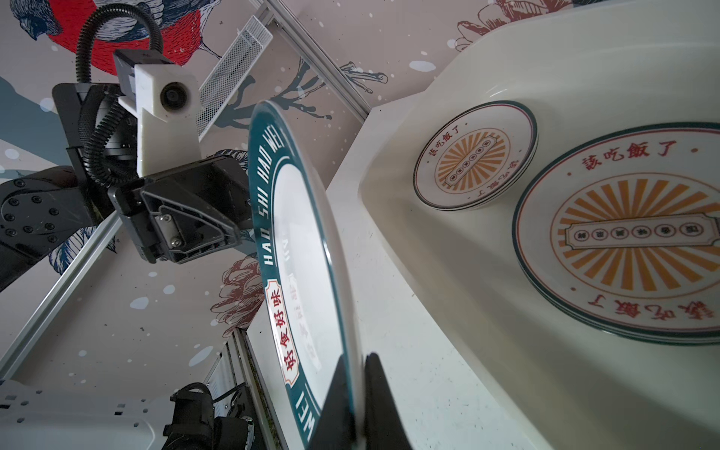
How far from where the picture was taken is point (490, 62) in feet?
1.30

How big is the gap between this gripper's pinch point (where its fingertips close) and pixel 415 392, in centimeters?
25.1

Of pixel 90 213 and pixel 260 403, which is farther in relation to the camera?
pixel 260 403

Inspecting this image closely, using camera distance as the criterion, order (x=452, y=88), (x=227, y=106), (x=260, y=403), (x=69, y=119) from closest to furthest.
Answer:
(x=69, y=119) → (x=452, y=88) → (x=260, y=403) → (x=227, y=106)

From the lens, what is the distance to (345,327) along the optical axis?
0.236 feet

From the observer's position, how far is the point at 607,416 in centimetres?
18.9

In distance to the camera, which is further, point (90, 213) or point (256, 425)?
point (256, 425)

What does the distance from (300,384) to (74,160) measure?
0.27 m

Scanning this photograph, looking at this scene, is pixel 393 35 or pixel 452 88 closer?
pixel 452 88

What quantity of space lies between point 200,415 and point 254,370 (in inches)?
7.12

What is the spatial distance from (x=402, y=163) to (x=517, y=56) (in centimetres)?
21.6

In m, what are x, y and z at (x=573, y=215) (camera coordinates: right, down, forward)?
(0.214, -0.006, 0.253)

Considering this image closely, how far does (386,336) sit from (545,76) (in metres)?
0.40

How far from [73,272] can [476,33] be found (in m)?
0.89

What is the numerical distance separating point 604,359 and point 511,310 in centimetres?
7.4

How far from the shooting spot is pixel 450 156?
414mm

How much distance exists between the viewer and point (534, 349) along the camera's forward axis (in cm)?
23.8

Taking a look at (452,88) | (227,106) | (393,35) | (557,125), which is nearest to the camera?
(557,125)

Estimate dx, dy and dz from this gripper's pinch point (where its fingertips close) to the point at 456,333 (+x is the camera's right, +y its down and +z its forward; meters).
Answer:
(0.081, 0.036, 0.113)

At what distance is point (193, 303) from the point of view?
0.66 m

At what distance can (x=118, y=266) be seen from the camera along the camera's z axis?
1.863ft

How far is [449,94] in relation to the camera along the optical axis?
16.98 inches

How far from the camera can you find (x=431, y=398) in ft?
0.92

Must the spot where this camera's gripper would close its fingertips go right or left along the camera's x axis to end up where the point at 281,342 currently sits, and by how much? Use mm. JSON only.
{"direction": "left", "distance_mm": 58}

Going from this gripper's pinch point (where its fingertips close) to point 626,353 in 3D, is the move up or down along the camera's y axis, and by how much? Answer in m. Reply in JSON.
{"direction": "down", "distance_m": 0.046}

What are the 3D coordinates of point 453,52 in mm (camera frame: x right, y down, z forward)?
(193, -319, 512)

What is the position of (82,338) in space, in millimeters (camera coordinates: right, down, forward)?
(-603, 240, 552)
